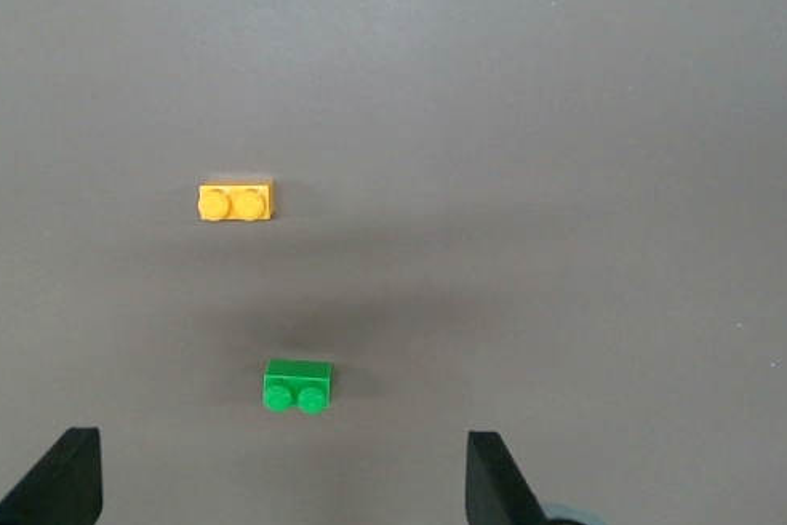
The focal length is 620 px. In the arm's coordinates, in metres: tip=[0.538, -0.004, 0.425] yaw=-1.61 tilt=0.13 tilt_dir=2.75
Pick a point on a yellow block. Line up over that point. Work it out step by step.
Yellow block: pixel (223, 200)
Going straight down, the gripper lands at: (336, 178)
Gap right in the picture ≈ -0.099 m
Gap up in the picture ≈ -0.011 m
Picture right, in the arm's axes = (cos(yaw), sin(yaw)) = (cos(-1.61), sin(-1.61)) = (-0.039, -0.999)
Picture up, in the arm's axes = (-sin(yaw), cos(yaw)) = (0.999, -0.039)
Move = gap right × picture right + gap up × picture up = -0.099 × (-0.039, -0.999) + (-0.011) × (0.999, -0.039) = (-0.007, 0.099) m
Target = tip + move = (0.538, -0.004) + (-0.007, 0.099) = (0.531, 0.095) m
Length of the move = √((-0.007)² + 0.099²) = 0.099 m
Lined up before moving (within 0.02 m)? 0.099 ≥ 0.02, so no
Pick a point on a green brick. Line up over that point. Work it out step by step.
Green brick: pixel (295, 381)
Going straight down, the gripper lands at: (336, 178)
Gap right in the picture ≈ -0.041 m
Gap up in the picture ≈ -0.186 m
Picture right, in the arm's axes = (cos(yaw), sin(yaw)) = (cos(-1.61), sin(-1.61)) = (-0.039, -0.999)
Picture up, in the arm's axes = (-sin(yaw), cos(yaw)) = (0.999, -0.039)
Move = gap right × picture right + gap up × picture up = -0.041 × (-0.039, -0.999) + (-0.186) × (0.999, -0.039) = (-0.184, 0.048) m
Target = tip + move = (0.538, -0.004) + (-0.184, 0.048) = (0.354, 0.044) m
Length of the move = √((-0.184)² + 0.048²) = 0.190 m
Lined up before moving (within 0.02 m)? 0.190 ≥ 0.02, so no
